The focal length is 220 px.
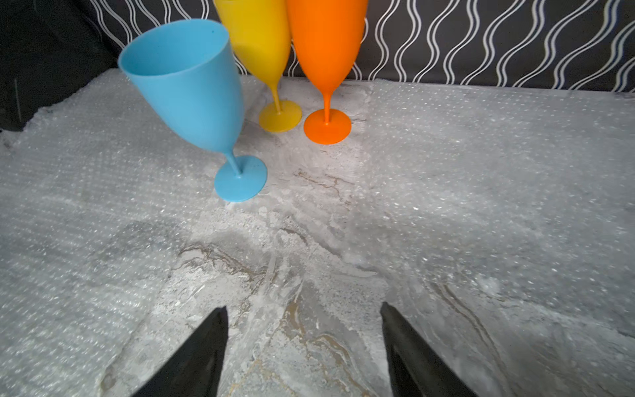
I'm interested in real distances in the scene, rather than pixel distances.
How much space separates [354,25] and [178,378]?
10.86 inches

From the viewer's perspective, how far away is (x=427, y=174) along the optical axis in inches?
11.60

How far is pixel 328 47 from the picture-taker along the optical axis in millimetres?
231

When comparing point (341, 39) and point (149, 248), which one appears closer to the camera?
point (341, 39)

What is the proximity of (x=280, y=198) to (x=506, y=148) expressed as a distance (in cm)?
31.8

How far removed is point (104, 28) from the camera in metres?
0.481

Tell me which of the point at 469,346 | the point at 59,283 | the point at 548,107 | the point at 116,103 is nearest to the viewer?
the point at 469,346

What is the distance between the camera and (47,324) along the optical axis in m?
0.235

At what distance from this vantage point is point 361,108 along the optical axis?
37.4 cm

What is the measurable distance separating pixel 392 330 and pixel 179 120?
0.675 feet

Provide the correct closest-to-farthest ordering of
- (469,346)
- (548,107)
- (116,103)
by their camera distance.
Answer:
(469,346), (548,107), (116,103)

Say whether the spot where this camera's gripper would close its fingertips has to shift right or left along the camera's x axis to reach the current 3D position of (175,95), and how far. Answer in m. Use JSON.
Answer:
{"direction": "left", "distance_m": 0.102}

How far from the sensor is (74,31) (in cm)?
45.3

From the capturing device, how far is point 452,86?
0.387m

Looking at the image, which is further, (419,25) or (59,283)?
(419,25)

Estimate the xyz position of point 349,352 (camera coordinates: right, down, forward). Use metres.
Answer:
(0.035, 0.132, 0.202)

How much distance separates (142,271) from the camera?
0.841 ft

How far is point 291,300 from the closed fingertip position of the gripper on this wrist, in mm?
143

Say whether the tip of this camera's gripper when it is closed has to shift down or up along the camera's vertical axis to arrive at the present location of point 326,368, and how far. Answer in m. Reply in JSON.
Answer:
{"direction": "down", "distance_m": 0.092}

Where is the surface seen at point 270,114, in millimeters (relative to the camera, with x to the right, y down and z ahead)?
(-69, -128, 378)

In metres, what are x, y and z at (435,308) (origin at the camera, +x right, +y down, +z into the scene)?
(0.121, 0.101, 0.214)

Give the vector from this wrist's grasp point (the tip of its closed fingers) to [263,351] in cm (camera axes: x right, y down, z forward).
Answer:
(-4.5, 8.4, 11.2)

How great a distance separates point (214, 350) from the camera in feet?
0.268

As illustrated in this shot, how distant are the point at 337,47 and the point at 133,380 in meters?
0.359

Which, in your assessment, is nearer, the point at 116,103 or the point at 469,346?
the point at 469,346

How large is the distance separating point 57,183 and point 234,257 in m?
0.320

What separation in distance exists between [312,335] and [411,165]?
23.1 cm
